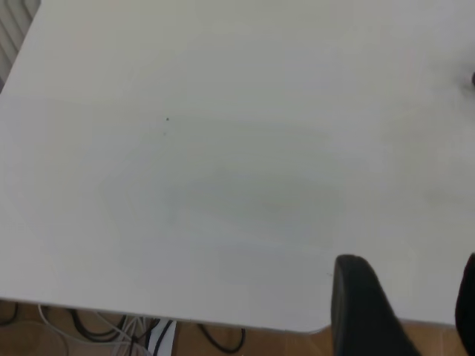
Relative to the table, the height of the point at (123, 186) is 0 cm.
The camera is 45 cm above the table.
